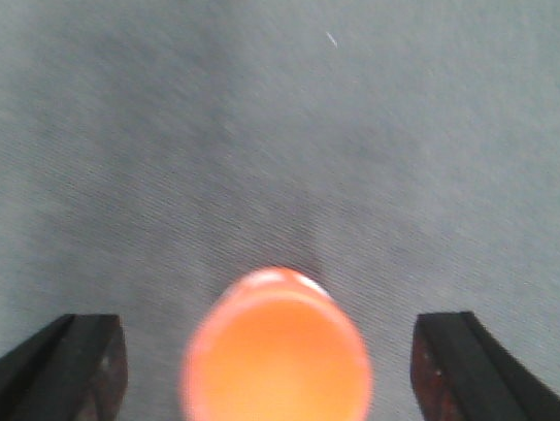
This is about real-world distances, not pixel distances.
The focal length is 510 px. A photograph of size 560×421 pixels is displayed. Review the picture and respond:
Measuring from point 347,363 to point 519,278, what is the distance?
0.327 ft

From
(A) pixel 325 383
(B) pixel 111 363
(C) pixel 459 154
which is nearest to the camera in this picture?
(B) pixel 111 363

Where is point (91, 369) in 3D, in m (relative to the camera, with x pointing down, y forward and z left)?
(0.028, 0.091, 0.034)

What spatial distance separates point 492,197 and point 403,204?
1.28 inches

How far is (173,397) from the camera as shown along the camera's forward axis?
0.203m

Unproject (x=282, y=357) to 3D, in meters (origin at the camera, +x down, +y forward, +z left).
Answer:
(0.037, 0.129, 0.000)

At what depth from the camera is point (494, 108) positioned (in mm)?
198

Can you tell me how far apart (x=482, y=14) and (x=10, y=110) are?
7.44 inches

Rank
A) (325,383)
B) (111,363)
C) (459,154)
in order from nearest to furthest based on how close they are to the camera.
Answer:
(111,363) < (325,383) < (459,154)

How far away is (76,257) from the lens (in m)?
0.200

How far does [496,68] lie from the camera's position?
198 mm

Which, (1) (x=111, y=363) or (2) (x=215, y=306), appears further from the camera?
(2) (x=215, y=306)

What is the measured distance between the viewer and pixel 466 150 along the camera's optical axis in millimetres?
198

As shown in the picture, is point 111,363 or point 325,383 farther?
point 325,383

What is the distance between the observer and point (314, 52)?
0.200m

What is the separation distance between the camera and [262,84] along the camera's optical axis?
201 millimetres

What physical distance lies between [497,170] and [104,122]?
0.153 meters

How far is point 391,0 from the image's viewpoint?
0.198 metres

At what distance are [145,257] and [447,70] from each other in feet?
0.452

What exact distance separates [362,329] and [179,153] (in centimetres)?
10.0

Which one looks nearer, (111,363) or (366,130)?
(111,363)

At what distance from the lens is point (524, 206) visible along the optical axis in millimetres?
197

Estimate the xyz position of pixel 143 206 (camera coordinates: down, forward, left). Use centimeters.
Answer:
(-0.1, 20.1, 5.4)
